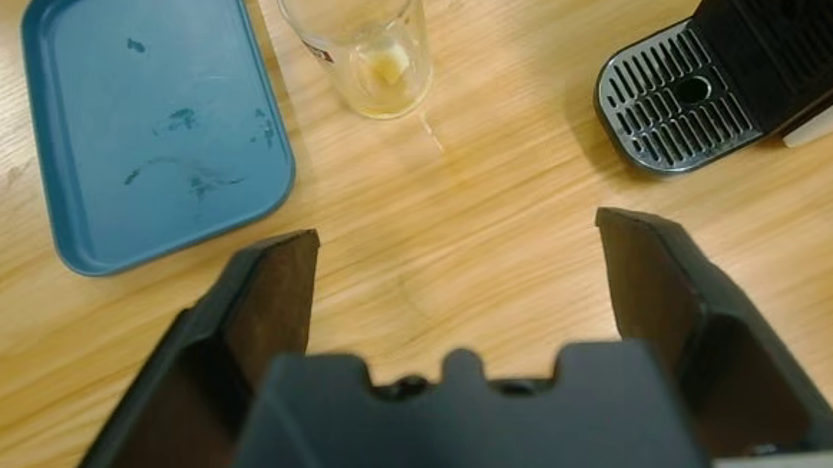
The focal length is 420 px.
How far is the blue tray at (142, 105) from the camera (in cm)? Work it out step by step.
Real size ≈ 16.8 cm
Edge pixels: (35, 134), (263, 61)
Size in pixels = √((263 − 35)² + (134 − 61)²) = 239 px
Depth = focal length × real size / size in pixels = 420 × 16.8 / 239 = 29.5 cm
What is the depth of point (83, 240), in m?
0.28
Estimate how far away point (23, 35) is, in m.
0.30
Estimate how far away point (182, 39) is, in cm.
30.1
